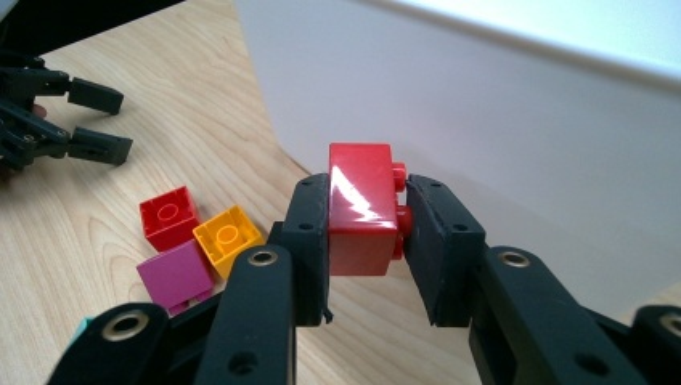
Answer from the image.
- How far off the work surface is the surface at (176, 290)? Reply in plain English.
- Relative to the work surface, the height of the surface at (176, 290) is 18mm.
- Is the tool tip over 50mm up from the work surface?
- yes
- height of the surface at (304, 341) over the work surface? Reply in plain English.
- The surface at (304, 341) is 0mm above the work surface.
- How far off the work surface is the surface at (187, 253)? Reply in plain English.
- The surface at (187, 253) is 29mm above the work surface.
